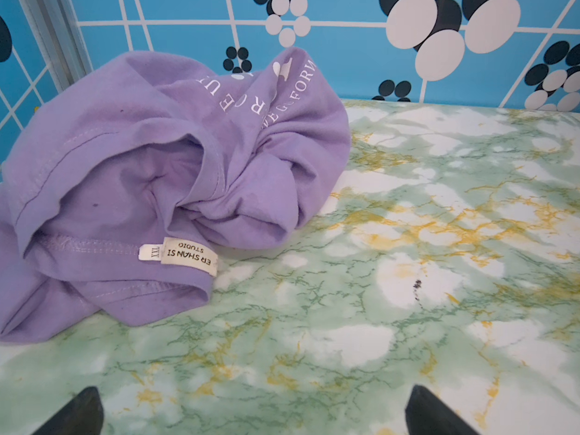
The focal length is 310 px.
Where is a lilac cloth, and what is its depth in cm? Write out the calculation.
Pixel: (164, 149)
Edge pixels: (121, 56), (186, 310)
Size in the image = sqrt((186 - 121)^2 + (310 - 56)^2) = 262 px
Actual size ≈ 16.5 cm
Distance from the camera = focal length * actual size / size in the image = 310 * 16.5 / 262 = 19.5 cm
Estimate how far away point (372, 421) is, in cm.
16.5
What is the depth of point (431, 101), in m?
0.437
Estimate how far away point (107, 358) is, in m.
0.185
